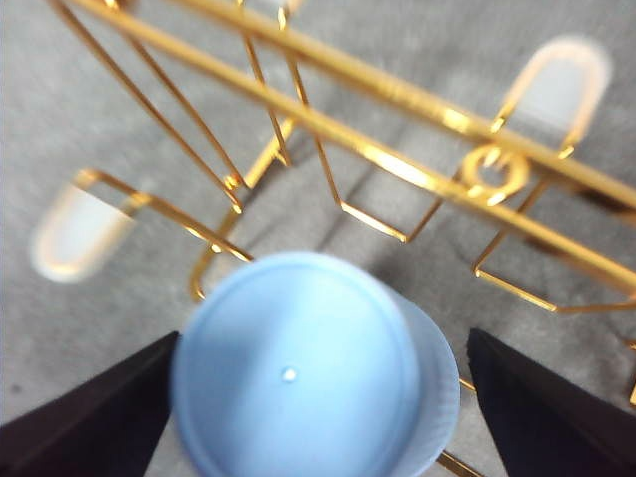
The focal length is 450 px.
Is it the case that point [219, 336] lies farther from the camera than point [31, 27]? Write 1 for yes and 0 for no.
0
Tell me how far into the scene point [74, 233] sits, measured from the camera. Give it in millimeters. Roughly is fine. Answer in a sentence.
As far as I can tell, point [74, 233] is 115 mm from the camera.
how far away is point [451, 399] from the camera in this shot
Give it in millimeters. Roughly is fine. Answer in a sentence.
Relative to the camera, point [451, 399] sits at a depth of 115 mm.
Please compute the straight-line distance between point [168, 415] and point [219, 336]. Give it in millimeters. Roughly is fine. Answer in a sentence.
A straight line from point [168, 415] to point [219, 336] would be 29 mm long.
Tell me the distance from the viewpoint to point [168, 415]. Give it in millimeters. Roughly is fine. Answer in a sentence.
From where the picture was taken, point [168, 415] is about 114 mm away.
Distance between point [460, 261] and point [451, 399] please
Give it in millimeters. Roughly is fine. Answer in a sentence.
In the real scene, point [460, 261] and point [451, 399] are separated by 134 mm, point to point.
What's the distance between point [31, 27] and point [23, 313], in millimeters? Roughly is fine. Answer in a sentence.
The distance of point [31, 27] from point [23, 313] is about 201 mm.
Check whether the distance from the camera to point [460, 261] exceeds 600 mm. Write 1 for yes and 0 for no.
0
